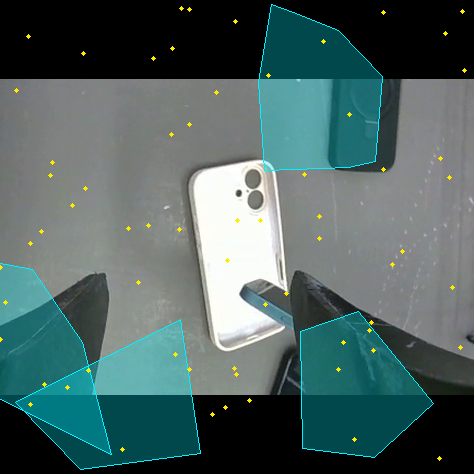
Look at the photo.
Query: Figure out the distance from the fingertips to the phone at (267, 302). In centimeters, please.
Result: 11.4
